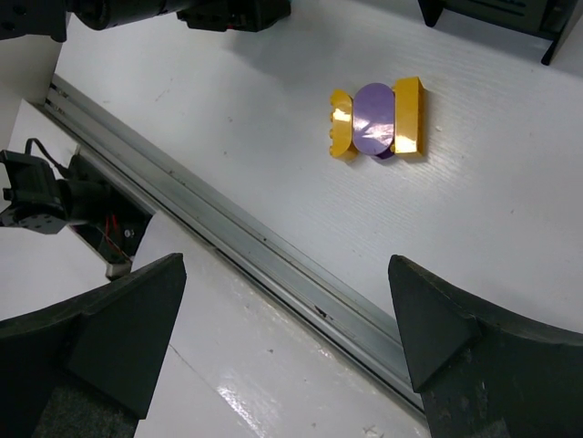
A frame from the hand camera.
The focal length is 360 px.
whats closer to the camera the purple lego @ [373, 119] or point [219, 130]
It's the purple lego @ [373, 119].

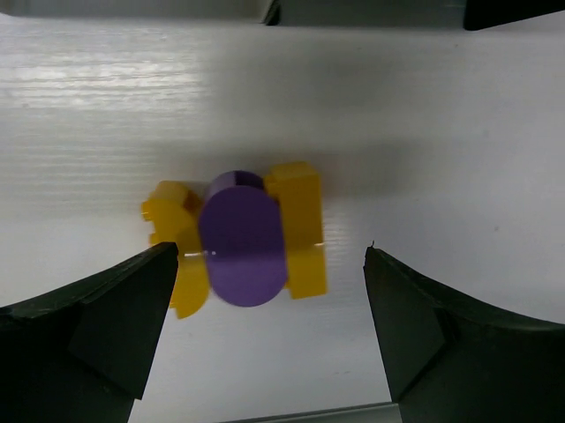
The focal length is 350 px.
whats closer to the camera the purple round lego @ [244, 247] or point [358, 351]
It's the purple round lego @ [244, 247].

